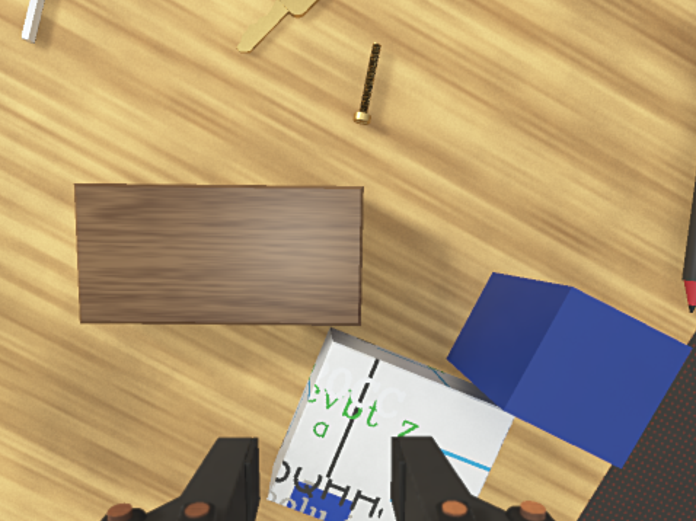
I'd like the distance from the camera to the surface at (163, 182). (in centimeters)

21.6 centimeters

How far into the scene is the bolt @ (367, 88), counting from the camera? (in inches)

8.5 inches

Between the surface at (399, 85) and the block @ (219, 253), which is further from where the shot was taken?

the surface at (399, 85)

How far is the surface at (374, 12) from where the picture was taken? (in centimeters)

22.0 centimeters

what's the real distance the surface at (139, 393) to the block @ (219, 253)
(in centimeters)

8.6 centimeters

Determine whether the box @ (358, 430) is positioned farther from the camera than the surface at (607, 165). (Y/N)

N

